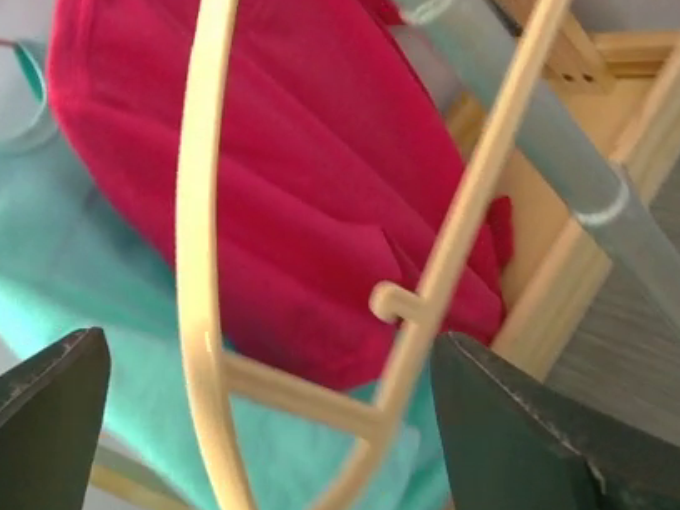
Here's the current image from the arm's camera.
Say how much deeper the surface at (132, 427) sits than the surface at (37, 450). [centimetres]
13.2

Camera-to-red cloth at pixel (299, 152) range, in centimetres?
43.7

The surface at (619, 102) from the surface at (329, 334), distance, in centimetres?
39.8

